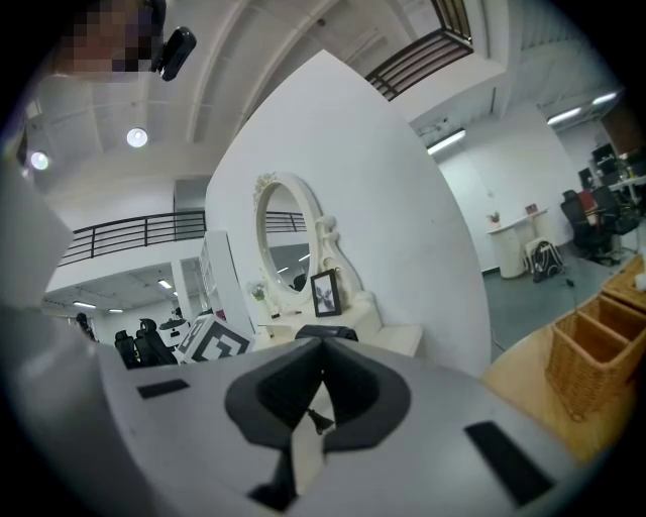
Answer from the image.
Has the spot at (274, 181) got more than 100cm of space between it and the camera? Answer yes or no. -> no
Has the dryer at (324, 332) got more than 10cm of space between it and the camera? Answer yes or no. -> yes
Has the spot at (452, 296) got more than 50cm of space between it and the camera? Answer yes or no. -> no
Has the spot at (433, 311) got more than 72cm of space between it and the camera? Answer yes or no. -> no
